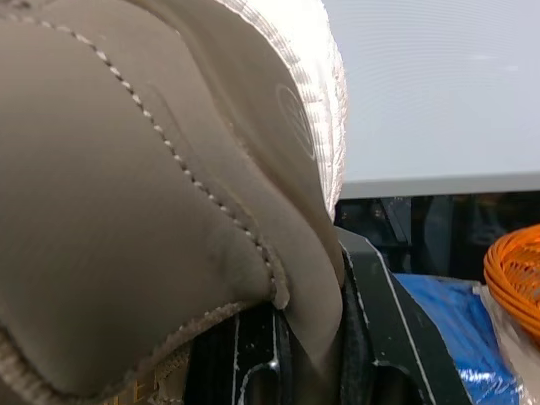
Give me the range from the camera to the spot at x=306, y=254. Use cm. 6.1 cm
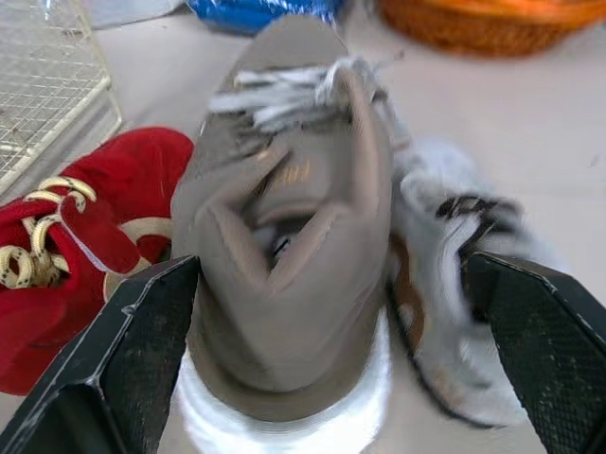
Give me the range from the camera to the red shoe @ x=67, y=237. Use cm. 15.4 cm
